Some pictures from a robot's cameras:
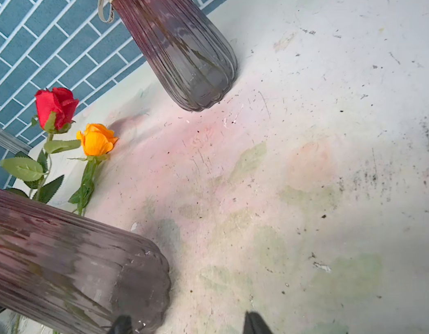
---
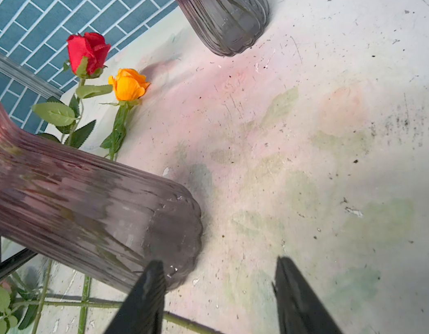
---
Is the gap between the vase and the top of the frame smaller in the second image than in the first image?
Yes
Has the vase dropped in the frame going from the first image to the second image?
No
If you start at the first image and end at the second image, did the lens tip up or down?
Down
